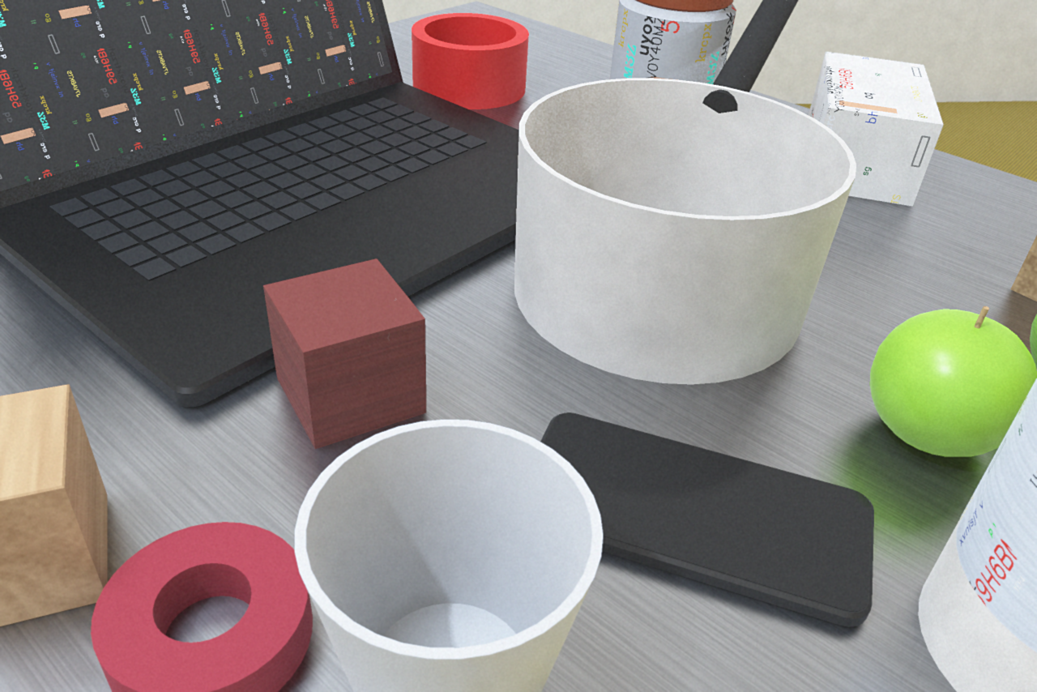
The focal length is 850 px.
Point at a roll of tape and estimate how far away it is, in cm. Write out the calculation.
Location: (471, 65)
Opposite edges: (412, 61), (527, 61)
Apparent span = 527 - 412 = 115 px
True span ≈ 9.3 cm
Depth = focal length × true span / apparent span = 850 × 9.3 / 115 = 68.7 cm
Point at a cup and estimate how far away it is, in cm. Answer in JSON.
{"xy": [448, 557], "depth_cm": 30.3}
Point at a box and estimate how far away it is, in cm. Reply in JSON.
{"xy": [880, 122], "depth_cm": 57.2}
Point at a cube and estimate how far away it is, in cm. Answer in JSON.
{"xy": [347, 350], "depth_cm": 35.7}
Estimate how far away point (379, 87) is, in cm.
68.8
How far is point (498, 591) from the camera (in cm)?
30.5
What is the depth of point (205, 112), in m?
0.587
